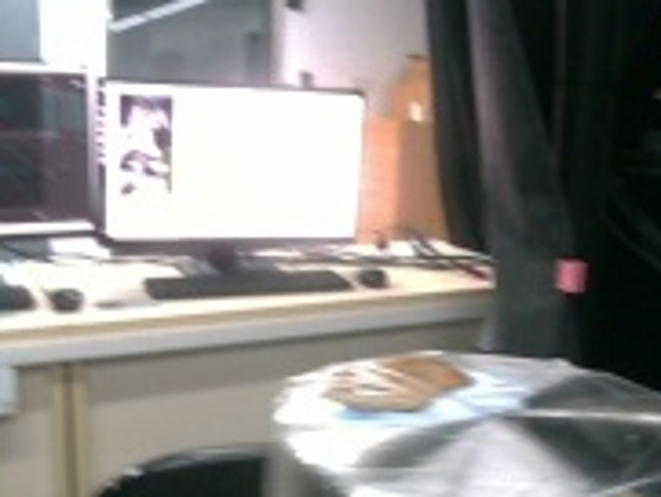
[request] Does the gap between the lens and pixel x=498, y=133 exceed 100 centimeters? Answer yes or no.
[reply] Yes.
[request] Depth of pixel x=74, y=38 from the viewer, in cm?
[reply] 320.6
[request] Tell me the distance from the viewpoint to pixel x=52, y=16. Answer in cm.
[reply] 315.9
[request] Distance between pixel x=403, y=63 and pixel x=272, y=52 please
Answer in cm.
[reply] 65.3
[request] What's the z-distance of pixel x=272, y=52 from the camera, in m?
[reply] 3.629
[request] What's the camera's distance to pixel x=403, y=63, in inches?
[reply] 152.3
